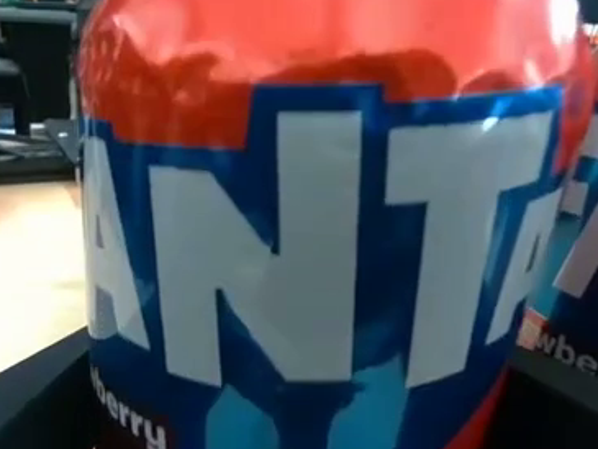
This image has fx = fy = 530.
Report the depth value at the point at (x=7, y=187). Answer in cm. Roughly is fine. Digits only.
47
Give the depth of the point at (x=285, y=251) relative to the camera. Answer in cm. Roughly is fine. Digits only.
6
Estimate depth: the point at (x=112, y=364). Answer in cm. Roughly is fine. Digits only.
7
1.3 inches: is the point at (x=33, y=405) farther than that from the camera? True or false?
true
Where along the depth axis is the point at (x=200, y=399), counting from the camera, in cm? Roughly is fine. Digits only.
6
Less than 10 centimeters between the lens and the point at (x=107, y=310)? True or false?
true
